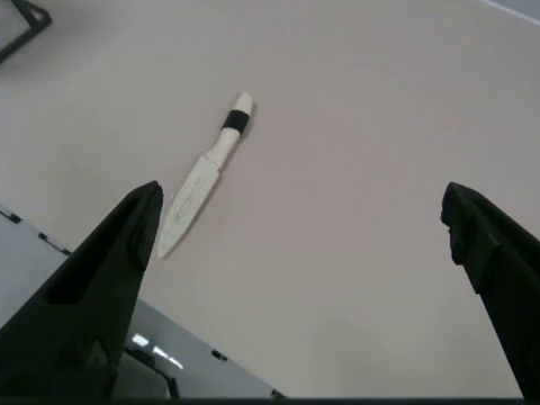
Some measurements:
the knife z-depth - 36.8 cm
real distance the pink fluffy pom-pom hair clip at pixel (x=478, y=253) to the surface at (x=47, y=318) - no pink fluffy pom-pom hair clip in this image
distance from camera to the surface at (x=214, y=343) - 31.9 cm
viewer distance to the surface at (x=145, y=252) - 10.8 cm
